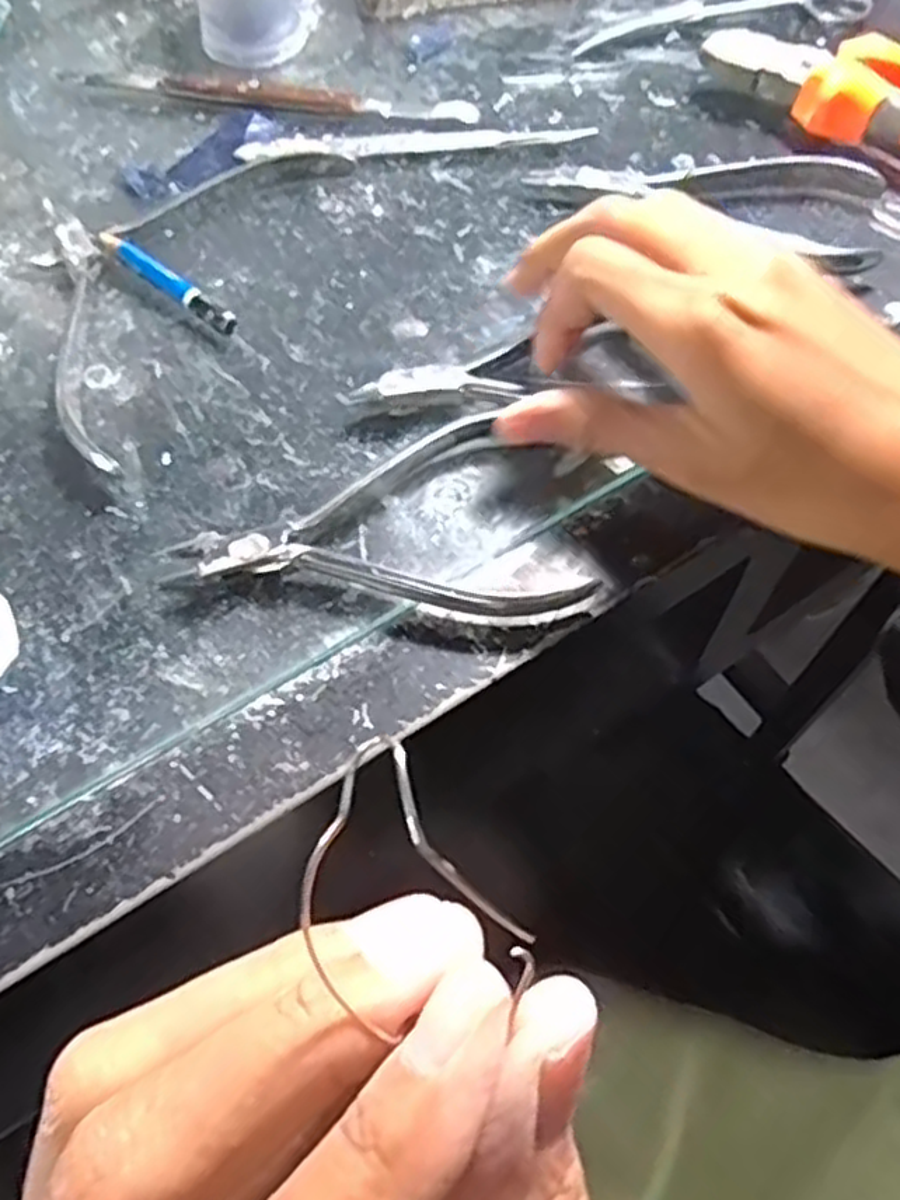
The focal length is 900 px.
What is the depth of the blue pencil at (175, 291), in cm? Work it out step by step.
Edge pixels: (101, 233), (233, 330)
True size across the view ≈ 5.7 cm
Apparent size = √((233 − 101)² + (330 − 233)²) = 164 px
Depth = focal length × true size / apparent size = 900 × 5.7 / 164 = 31.3 cm
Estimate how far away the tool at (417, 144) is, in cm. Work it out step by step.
Edge pixels: (236, 151), (589, 137)
True size across the view ≈ 13.9 cm
Apparent size = √((589 − 236)² + (151 − 137)²) = 353 px
Depth = focal length × true size / apparent size = 900 × 13.9 / 353 = 35.4 cm
